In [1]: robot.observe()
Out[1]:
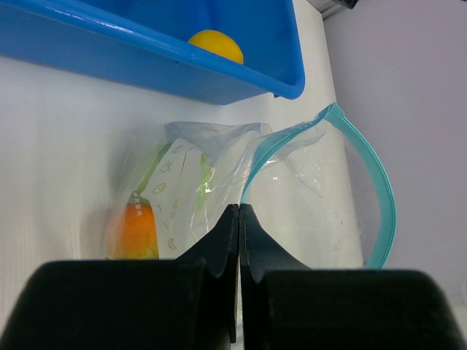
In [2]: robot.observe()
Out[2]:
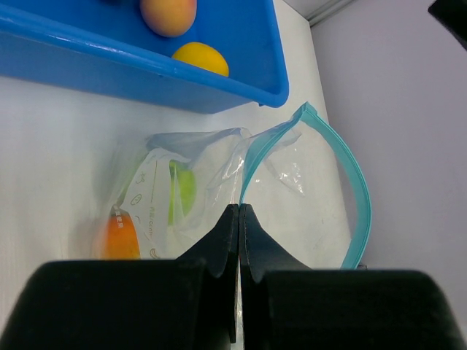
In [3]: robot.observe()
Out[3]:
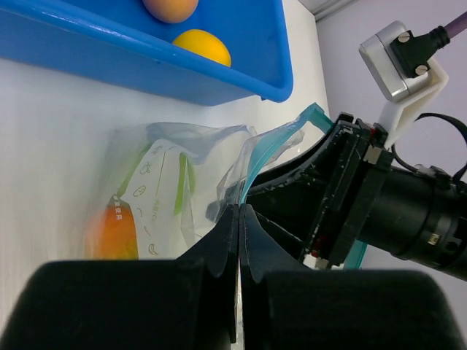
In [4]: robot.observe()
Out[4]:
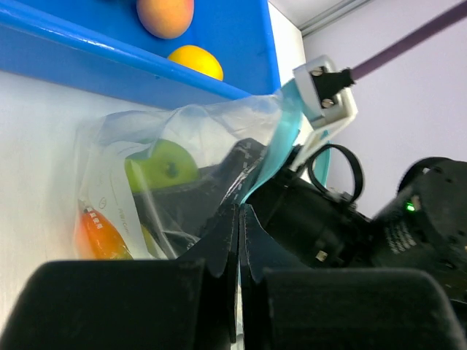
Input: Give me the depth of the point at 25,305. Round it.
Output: About 3 cm.
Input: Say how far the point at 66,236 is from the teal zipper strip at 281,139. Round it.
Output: approx 23 cm
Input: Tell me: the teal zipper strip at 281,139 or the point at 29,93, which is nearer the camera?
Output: the teal zipper strip at 281,139
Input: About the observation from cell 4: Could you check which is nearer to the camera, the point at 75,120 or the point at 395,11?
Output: That's the point at 75,120.
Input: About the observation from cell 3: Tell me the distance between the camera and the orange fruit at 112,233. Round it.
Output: 28 cm or so.
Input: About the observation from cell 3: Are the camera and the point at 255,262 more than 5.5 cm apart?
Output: Yes.
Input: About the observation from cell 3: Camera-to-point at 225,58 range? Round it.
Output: 36 cm from the camera.
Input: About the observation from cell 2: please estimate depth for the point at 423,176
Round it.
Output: 65 cm, roughly.
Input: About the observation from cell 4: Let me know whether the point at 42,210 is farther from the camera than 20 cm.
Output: Yes.
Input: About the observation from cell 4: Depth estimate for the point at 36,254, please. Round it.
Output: The depth is 26 cm.
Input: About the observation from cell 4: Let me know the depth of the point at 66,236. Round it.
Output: About 28 cm from the camera.
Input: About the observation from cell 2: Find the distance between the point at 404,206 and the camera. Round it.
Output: It's 67 cm away.
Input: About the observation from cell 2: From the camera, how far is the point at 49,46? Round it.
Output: Maybe 21 cm.
